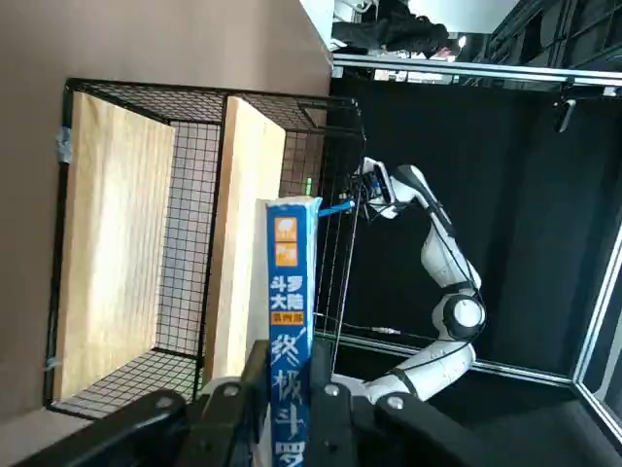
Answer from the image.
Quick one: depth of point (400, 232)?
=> 1.53 meters.
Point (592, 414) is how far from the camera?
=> 1.36 meters.
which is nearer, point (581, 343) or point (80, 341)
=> Point (80, 341).
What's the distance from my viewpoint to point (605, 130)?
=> 1.32 meters.
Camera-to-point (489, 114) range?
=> 1.39 meters.
